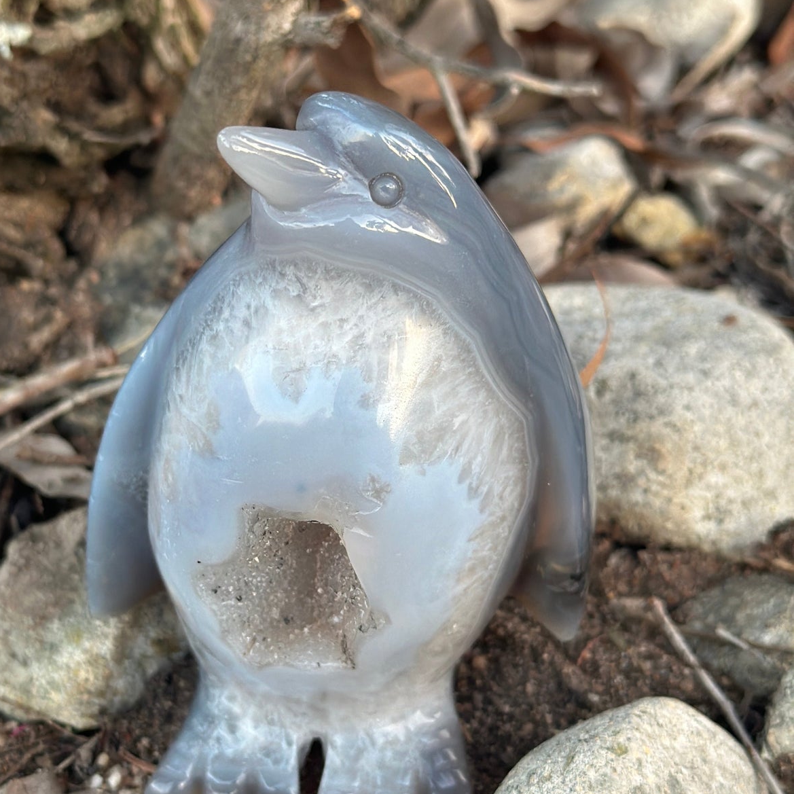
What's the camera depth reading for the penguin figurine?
21.7 cm
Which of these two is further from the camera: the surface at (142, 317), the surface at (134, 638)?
The surface at (142, 317)
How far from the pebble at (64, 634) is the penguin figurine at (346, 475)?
7.7 cm
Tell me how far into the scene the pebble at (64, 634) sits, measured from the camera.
26.9 cm
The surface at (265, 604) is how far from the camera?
23.8 cm
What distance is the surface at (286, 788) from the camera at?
24.8 cm
